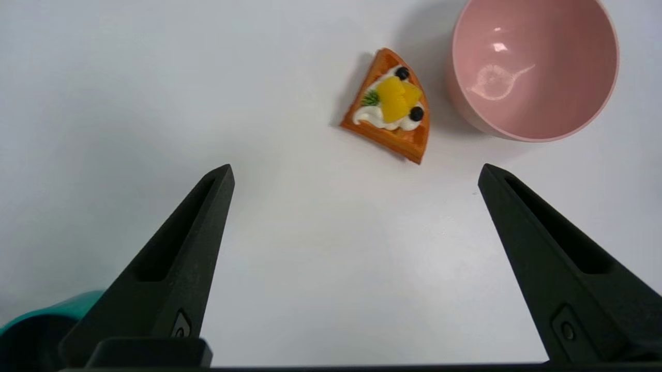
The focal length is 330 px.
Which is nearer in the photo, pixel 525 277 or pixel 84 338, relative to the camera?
pixel 84 338

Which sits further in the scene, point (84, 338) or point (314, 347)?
point (314, 347)

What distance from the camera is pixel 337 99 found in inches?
13.32

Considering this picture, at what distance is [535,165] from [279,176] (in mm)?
267

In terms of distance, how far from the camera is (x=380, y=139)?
1.050 feet

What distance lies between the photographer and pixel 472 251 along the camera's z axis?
0.34 metres

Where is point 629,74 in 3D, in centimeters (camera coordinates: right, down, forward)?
(31.8, -12.6, 35.9)

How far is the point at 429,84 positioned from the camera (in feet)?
1.13

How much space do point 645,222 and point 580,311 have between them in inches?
15.55

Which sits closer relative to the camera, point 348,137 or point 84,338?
point 84,338

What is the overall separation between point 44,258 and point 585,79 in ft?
1.75

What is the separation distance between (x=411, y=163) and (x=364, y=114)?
0.251 ft

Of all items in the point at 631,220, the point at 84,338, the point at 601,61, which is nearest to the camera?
the point at 84,338

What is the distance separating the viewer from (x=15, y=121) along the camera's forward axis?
1.039 feet

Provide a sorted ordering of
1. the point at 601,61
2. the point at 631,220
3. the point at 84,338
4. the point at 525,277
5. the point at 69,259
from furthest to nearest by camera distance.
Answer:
the point at 631,220
the point at 69,259
the point at 601,61
the point at 525,277
the point at 84,338

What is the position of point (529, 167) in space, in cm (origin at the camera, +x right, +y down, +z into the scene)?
(20.3, -2.4, 34.9)

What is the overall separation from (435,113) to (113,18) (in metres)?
0.34

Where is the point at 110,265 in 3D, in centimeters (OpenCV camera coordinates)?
(-21.8, 7.2, 32.0)

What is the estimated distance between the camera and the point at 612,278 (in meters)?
0.07

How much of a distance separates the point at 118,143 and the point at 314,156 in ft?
0.63

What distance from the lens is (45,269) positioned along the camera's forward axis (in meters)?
0.32

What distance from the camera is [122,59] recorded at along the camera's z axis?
325mm

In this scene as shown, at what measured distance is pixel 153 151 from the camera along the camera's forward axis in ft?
1.07
